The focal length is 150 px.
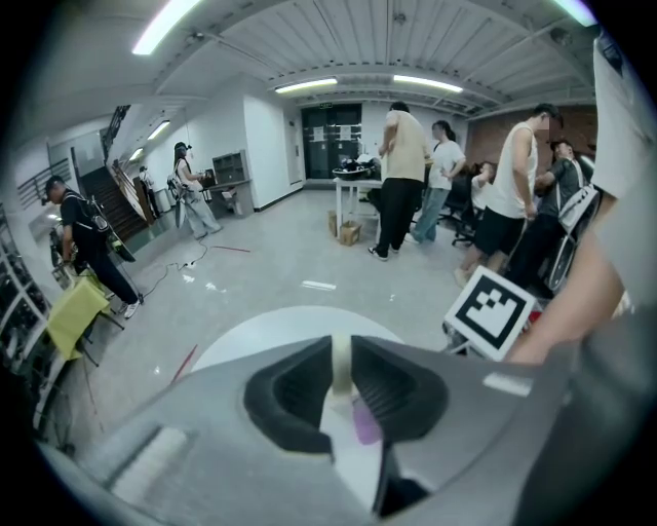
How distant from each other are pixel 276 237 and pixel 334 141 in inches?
167.29

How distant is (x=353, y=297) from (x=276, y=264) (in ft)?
3.06

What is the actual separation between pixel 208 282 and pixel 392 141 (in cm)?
233.1

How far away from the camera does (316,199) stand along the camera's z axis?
3809 mm

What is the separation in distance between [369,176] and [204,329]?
211.4cm

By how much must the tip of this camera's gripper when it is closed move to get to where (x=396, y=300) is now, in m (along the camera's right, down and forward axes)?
(0.497, 0.278, 1.165)

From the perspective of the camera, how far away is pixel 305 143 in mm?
4472

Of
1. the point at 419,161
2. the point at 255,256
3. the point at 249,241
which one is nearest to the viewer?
the point at 419,161

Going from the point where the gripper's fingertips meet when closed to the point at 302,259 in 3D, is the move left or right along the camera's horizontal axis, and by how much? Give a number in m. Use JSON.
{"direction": "left", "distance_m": 0.417}

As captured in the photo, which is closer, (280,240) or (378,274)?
(378,274)

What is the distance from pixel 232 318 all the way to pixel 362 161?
75.21 inches

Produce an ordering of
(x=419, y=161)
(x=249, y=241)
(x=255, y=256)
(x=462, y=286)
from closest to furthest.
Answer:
1. (x=419, y=161)
2. (x=462, y=286)
3. (x=255, y=256)
4. (x=249, y=241)

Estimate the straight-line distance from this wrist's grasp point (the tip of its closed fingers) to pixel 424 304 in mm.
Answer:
1382

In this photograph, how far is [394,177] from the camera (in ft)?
4.18

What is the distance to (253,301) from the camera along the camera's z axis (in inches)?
48.86

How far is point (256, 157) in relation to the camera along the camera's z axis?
8.760 ft

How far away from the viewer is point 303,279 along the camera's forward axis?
147.4 cm

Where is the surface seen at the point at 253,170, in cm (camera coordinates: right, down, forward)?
(-175.1, -189.8, 268.4)

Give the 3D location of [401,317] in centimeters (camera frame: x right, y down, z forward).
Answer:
(50.0, 43.9, 113.3)

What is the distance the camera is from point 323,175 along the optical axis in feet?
16.52

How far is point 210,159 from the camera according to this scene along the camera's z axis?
2571mm

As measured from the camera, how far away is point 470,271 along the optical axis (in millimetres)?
1534

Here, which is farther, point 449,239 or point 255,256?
point 449,239

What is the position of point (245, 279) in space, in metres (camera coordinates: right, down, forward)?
(-0.948, 0.183, 1.452)

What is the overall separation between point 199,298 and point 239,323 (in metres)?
0.62

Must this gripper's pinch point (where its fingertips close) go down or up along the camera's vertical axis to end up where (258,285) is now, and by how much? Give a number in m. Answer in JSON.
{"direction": "down", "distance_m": 0.169}

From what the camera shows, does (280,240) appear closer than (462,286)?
No
